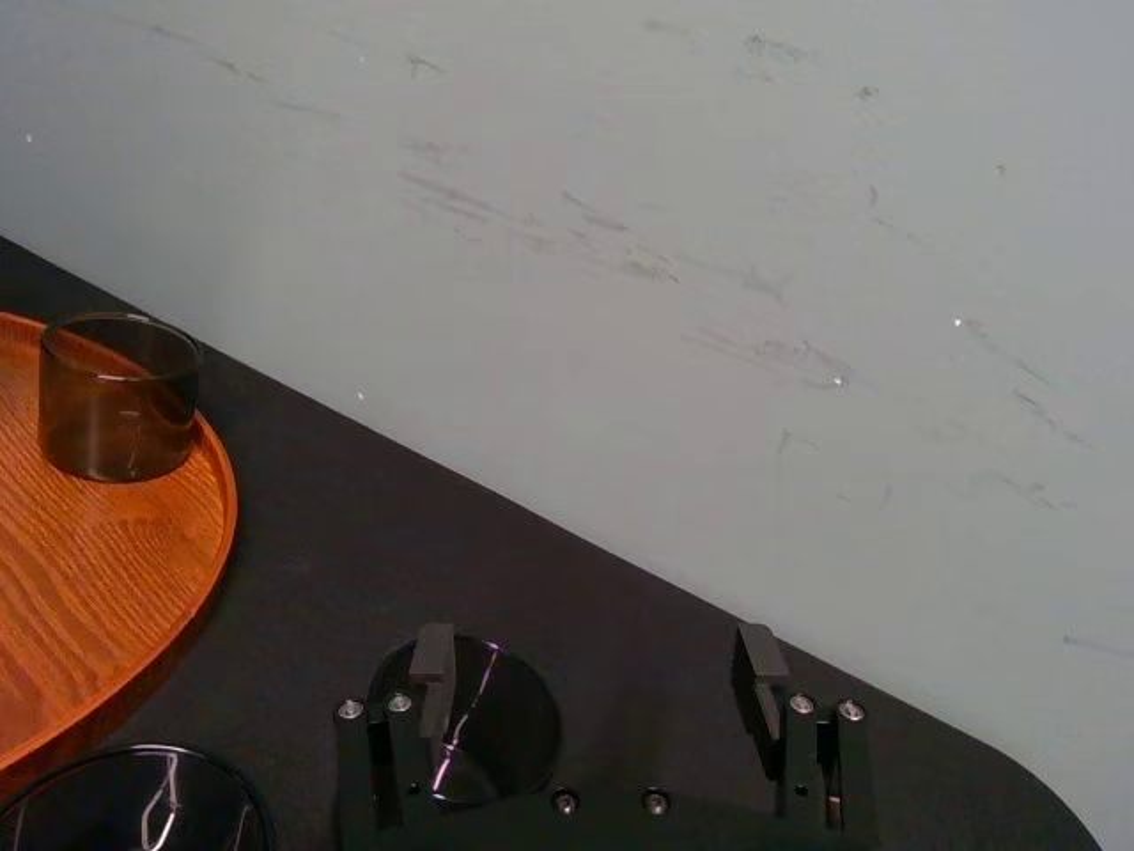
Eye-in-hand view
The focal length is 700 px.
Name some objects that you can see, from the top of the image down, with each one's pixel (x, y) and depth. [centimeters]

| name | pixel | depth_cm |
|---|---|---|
| brown glass cup | [117, 392] | 31.1 |
| round wooden tray | [101, 585] | 27.9 |

